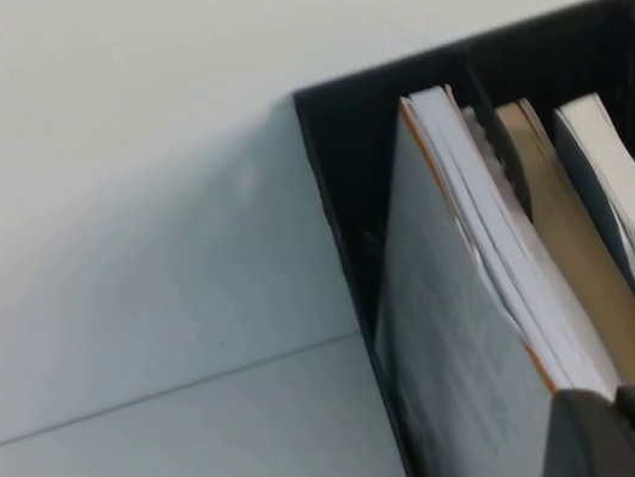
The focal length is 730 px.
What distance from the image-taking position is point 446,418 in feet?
1.37

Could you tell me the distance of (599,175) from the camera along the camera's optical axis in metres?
0.30

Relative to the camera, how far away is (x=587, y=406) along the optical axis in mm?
102

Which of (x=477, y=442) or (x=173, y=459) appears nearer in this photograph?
(x=477, y=442)

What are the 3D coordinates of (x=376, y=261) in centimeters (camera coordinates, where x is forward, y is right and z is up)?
(46.6, 3.8, -1.5)

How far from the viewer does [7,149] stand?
34.0 centimetres

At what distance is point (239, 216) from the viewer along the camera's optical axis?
42.7cm

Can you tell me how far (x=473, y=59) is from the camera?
1.108 ft

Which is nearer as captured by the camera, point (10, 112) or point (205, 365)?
point (10, 112)

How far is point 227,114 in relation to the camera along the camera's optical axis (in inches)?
13.97

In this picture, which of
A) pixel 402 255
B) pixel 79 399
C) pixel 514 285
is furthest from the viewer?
pixel 79 399

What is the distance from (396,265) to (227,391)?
24.1cm

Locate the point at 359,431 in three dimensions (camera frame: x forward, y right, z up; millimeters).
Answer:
(566, 32, -151)

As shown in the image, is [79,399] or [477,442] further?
[79,399]

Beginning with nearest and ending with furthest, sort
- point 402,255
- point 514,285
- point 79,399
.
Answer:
1. point 514,285
2. point 402,255
3. point 79,399

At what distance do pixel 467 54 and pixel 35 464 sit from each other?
0.47 metres

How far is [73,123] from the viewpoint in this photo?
33.7cm

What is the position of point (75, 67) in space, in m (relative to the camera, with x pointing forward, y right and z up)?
(0.312, -0.102, 0.072)

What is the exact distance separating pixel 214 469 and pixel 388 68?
1.194 feet

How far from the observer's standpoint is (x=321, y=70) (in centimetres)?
34.5

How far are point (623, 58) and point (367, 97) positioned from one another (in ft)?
0.41

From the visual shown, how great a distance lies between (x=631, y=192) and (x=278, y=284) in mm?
262

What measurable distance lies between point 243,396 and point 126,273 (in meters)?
0.20
